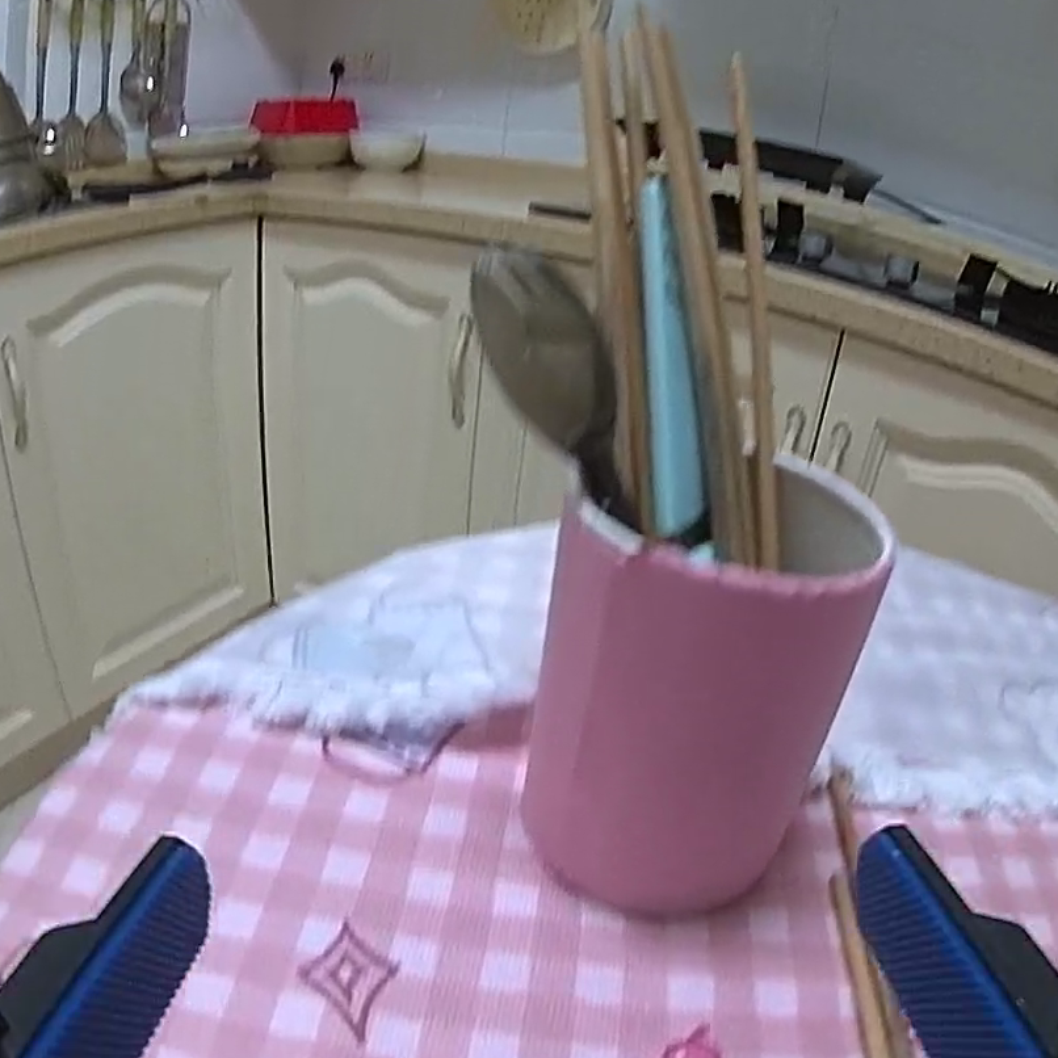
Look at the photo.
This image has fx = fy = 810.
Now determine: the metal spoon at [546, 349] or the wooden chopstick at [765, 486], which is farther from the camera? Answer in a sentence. It would be the wooden chopstick.
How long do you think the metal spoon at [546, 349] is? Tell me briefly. Looks like 2.6 inches.
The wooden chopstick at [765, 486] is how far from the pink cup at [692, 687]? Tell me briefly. Roughly 2.9 inches.
